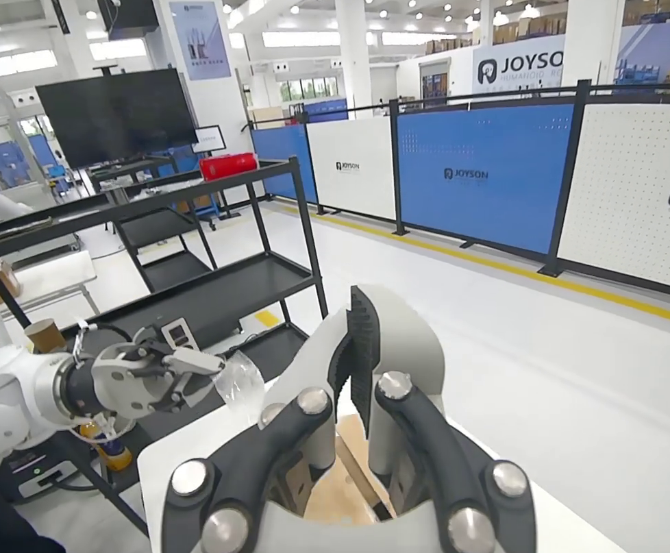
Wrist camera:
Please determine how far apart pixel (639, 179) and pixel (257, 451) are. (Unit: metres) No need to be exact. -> 2.4 m
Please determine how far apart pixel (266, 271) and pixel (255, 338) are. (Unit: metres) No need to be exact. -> 0.4 m
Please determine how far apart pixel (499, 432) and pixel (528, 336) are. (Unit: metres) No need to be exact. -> 0.7 m
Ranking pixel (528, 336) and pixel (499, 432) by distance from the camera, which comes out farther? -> Pixel (528, 336)
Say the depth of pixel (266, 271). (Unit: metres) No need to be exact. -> 1.1 m
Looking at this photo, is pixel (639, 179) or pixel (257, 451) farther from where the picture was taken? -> Pixel (639, 179)
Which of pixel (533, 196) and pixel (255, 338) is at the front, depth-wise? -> Pixel (255, 338)
